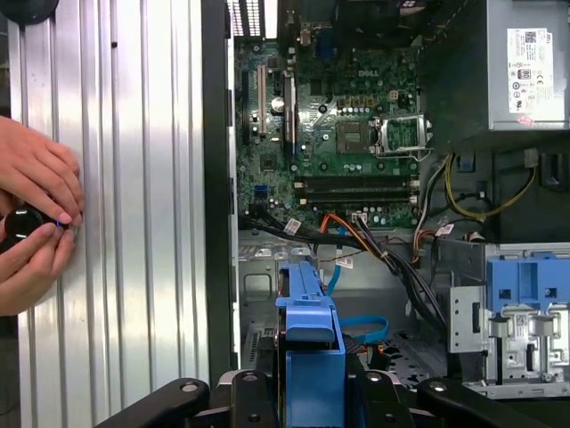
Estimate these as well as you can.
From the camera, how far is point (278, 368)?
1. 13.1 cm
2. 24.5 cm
1
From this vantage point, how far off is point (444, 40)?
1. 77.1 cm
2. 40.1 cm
2
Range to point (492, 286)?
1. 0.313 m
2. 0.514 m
1
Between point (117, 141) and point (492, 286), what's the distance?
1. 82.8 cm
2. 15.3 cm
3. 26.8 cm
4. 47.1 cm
4
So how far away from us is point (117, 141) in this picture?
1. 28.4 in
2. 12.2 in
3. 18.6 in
3
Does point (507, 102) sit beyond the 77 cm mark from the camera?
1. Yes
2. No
2
